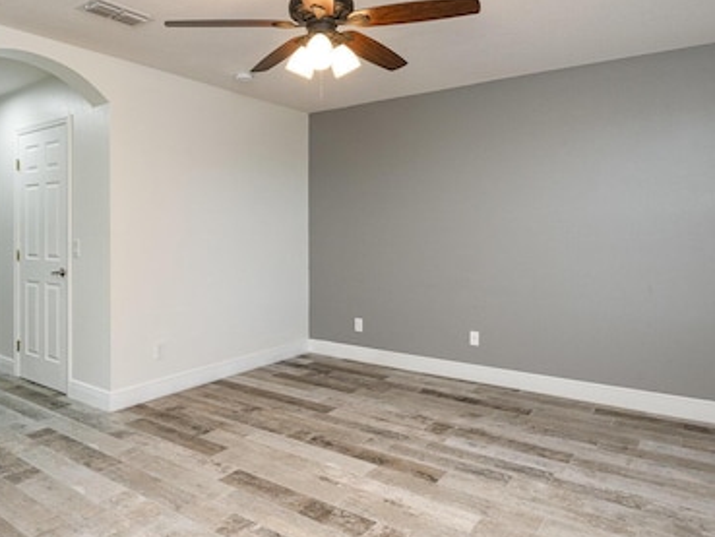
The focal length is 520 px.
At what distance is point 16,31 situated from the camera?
3.01m

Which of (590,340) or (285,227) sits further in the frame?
(285,227)

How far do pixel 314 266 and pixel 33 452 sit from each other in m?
3.14

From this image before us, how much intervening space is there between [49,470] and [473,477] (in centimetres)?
230

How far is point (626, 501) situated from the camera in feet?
8.98

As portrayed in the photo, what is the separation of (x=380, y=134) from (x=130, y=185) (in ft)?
7.89

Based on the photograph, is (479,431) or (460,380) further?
(460,380)

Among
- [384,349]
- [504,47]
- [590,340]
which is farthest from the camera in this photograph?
[384,349]

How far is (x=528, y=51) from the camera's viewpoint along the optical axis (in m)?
3.68

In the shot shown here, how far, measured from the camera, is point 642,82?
3.87 metres

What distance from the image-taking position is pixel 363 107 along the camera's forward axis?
5.12 meters

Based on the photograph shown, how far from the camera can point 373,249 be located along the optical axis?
5.16 meters

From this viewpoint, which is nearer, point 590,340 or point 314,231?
point 590,340

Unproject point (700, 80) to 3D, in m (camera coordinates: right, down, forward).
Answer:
(2.32, -1.30, 3.69)

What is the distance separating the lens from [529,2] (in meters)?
2.85

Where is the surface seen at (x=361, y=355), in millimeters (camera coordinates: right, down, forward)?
(16, 851, 5292)

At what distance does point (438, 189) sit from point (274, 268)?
1.77 metres

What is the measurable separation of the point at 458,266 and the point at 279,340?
6.28 feet

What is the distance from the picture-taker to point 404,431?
355 centimetres

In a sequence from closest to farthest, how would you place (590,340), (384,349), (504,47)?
(504,47) < (590,340) < (384,349)

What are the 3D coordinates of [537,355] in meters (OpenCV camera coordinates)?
(1.43, 0.69, 4.41)

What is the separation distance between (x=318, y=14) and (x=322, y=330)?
3.77 metres

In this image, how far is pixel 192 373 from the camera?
4.35 meters
